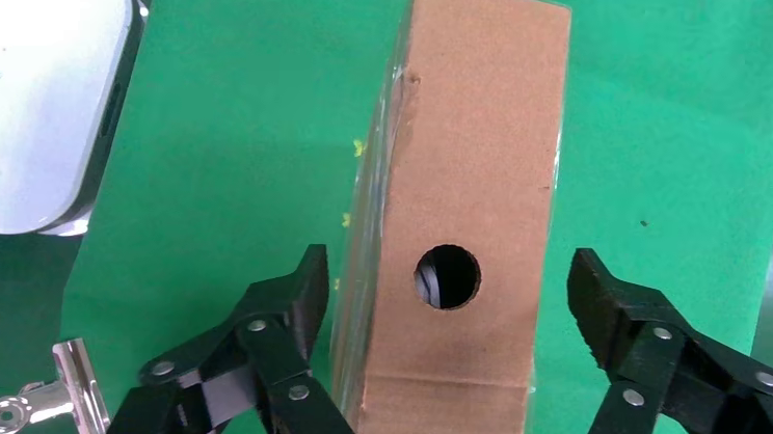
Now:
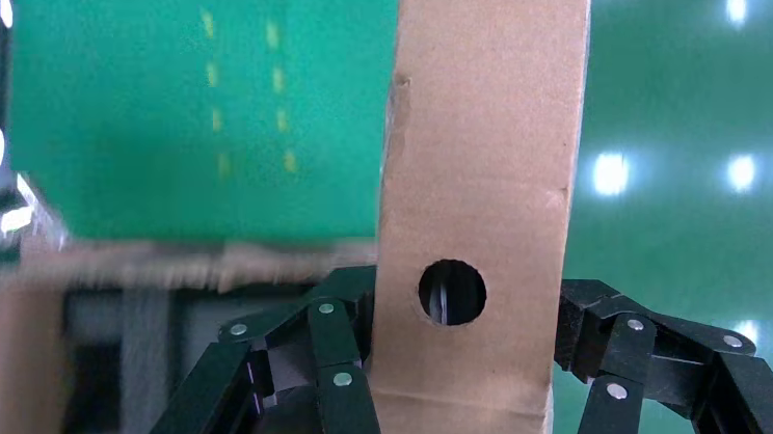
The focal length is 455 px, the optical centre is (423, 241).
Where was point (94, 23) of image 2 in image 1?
[211, 150]
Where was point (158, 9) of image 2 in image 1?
[293, 141]
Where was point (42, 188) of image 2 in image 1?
[93, 358]
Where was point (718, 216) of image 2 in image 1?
out of view
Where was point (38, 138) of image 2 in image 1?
[107, 291]
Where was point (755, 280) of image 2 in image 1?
out of view
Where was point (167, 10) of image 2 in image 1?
[305, 144]
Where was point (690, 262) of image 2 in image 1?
out of view
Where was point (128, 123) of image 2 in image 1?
[219, 286]
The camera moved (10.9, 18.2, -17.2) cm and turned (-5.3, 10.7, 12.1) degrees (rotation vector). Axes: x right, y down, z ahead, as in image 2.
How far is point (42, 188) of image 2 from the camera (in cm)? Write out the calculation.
Same point in image 1: (93, 358)
Lens distortion: small
With the camera's turn undone = (93, 358) rotated by (5.3, -10.7, -12.1) degrees = (-11, 415)
Parallax in y = 415 − 188 = 227 px
Pixels from centre = 415 − 241 = 174 px
Depth = (focal length × move down − pixels from centre × move ahead) ÷ parallax = (455 × 18.2 − 174 × (-17.2)) ÷ 227 = (8281 − (-2992.8)) ÷ 227 = 11273.8 ÷ 227 = 49.7 cm
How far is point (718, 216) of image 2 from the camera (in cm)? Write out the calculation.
Same point in image 1: out of view, so can't triangulate
Depth ≈ 71.3 cm
